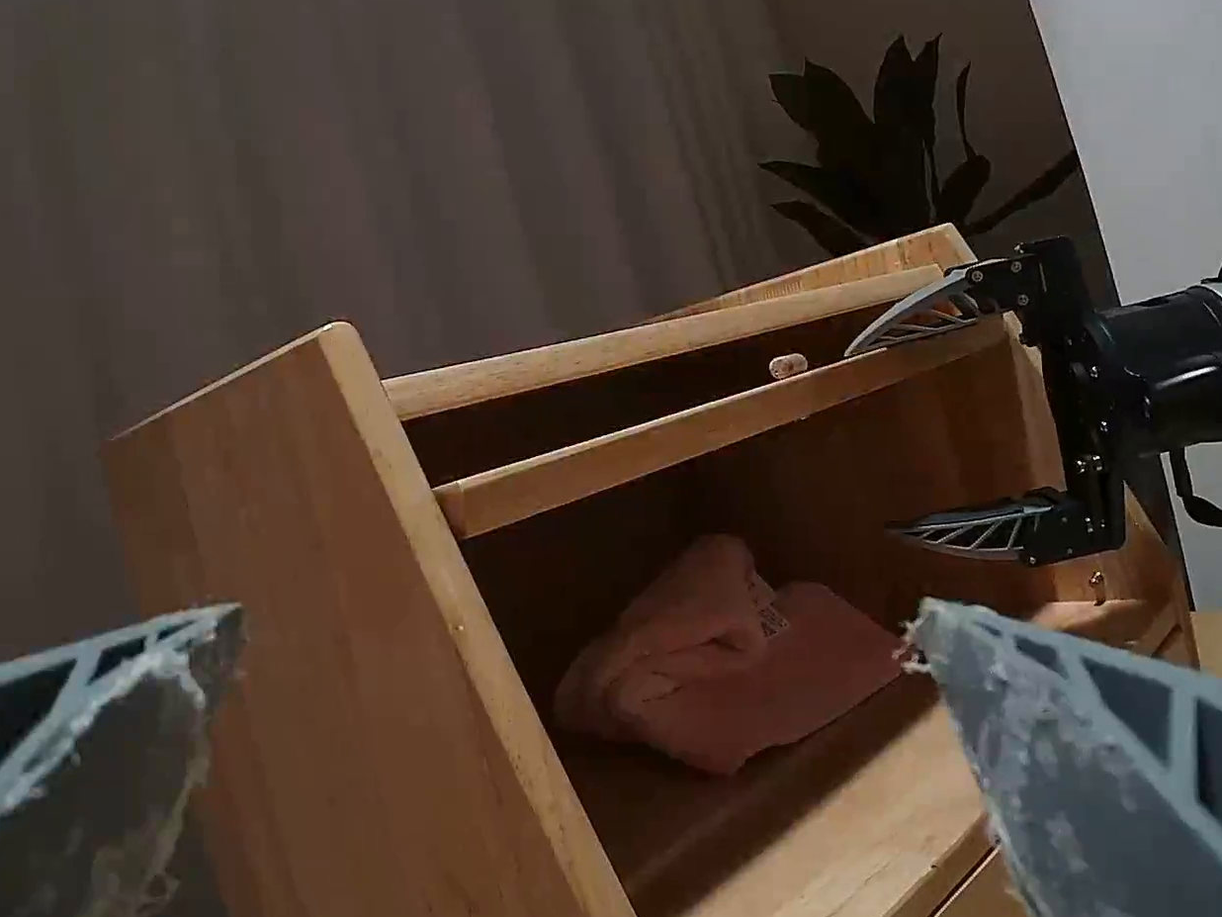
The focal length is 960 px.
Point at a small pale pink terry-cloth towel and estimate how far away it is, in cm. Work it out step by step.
Location: (716, 671)
Edges: (641, 593), (789, 742)
Span in the image = √((789 - 641)² + (742 - 593)²) = 210 px
True span ≈ 10.0 cm
Distance from the camera = focal length · true span / span in the image = 960 · 10.0 / 210 = 45.7 cm
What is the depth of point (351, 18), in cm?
141.5
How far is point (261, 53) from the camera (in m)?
1.30
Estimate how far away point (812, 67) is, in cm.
163.0
